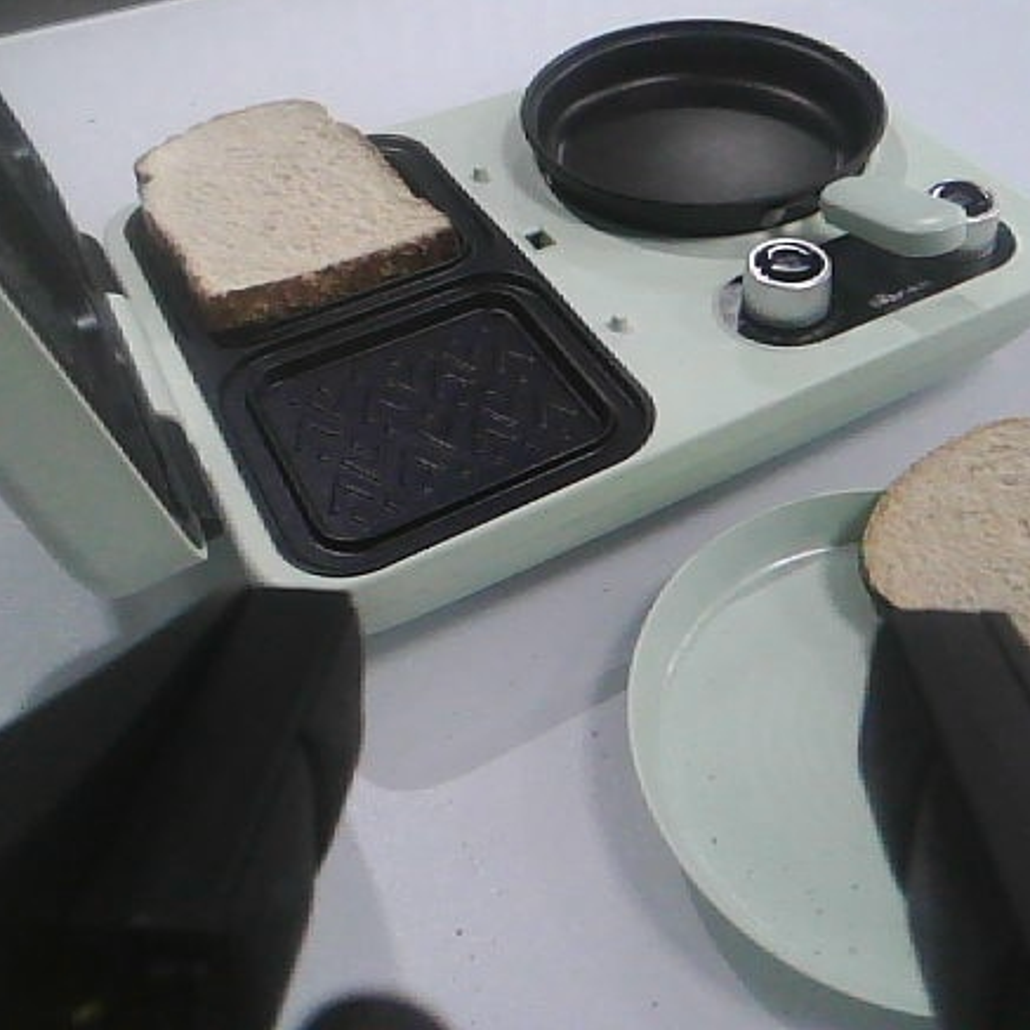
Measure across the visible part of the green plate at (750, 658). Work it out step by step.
Actual size ~ 15.0 cm
Edge pixels: (743, 524), (790, 965)
Size in the image = sqrt((790 - 743)**2 + (965 - 524)**2) = 443 px
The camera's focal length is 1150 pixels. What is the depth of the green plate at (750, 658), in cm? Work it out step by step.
Depth = focal length * actual size / size in the image = 1150 * 15.0 / 443 = 38.9 cm
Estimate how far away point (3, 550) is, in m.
0.451
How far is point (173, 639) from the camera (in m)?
0.099
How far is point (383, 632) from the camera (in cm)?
41.7
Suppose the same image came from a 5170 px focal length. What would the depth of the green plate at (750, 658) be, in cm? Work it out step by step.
Depth = focal length * actual size / size in the image = 5170 * 15.0 / 443 = 175.1 cm
